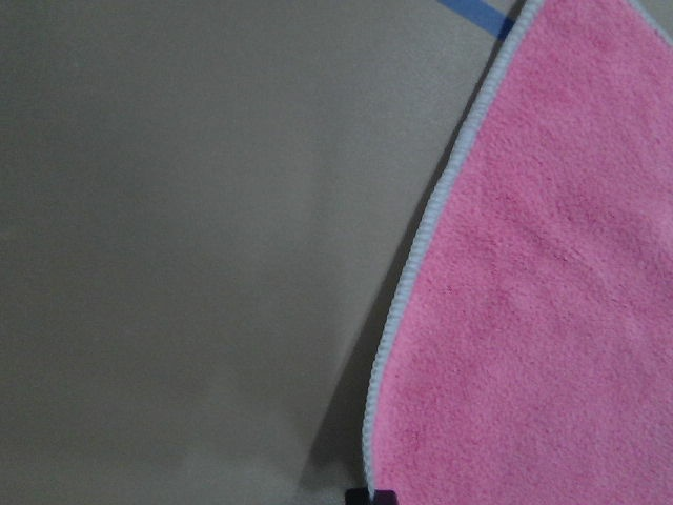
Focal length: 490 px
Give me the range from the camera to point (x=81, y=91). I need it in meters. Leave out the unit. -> 0.150
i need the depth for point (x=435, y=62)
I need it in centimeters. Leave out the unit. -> 18.6
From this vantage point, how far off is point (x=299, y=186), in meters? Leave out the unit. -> 0.171
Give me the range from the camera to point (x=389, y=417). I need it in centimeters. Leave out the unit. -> 17.8
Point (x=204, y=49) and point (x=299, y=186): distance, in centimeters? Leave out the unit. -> 5.4
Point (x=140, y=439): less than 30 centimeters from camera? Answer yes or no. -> Yes.
